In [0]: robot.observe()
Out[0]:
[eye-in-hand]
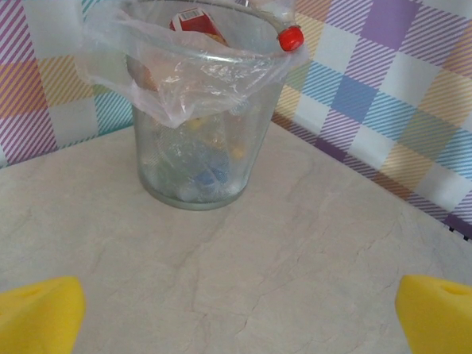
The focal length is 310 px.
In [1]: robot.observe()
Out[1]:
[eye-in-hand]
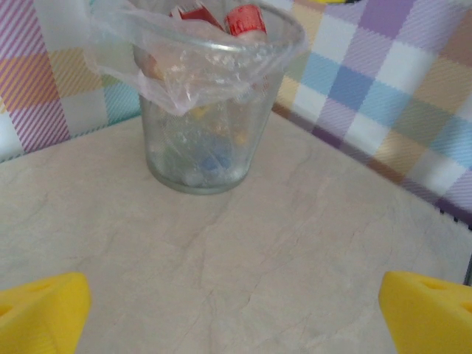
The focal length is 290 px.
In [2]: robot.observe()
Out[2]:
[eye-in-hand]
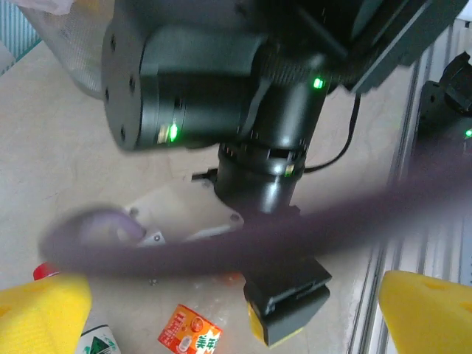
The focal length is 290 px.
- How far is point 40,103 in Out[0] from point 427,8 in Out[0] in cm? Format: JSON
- {"estimate_cm": 72.1}
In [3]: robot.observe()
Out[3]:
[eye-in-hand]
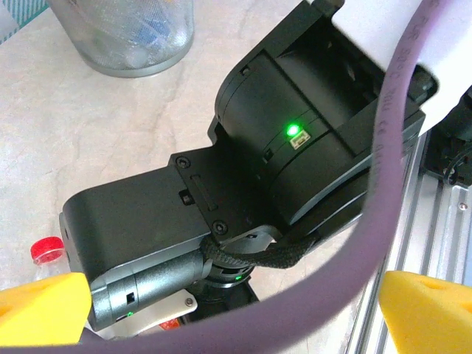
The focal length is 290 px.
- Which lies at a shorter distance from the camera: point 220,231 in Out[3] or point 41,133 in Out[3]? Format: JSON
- {"estimate": "point 220,231 in Out[3]"}
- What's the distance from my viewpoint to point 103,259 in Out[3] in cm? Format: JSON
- {"estimate_cm": 10.5}
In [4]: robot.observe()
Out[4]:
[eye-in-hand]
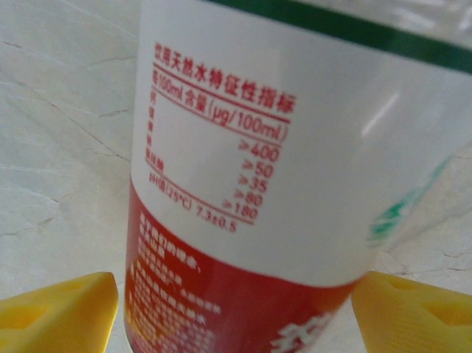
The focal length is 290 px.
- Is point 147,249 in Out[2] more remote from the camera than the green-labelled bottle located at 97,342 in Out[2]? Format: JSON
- {"estimate": false}
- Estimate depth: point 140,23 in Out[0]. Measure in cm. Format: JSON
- {"estimate_cm": 37.0}
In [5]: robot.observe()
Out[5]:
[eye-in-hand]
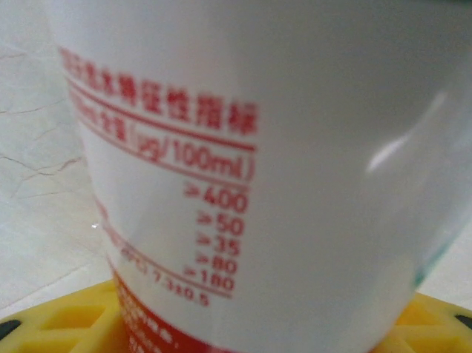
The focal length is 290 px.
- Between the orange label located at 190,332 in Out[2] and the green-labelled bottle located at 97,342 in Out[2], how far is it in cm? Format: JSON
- {"estimate_cm": 9.3}
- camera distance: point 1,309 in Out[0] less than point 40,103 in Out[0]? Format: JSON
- {"estimate": true}
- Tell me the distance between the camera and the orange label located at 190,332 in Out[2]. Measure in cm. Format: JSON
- {"estimate_cm": 28.8}
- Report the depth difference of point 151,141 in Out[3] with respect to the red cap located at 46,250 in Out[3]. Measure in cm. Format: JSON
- {"estimate_cm": 11.4}
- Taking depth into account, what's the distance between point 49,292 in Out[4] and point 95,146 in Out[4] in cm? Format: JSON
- {"estimate_cm": 5.4}
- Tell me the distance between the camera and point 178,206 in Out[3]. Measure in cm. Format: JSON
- {"estimate_cm": 12.7}
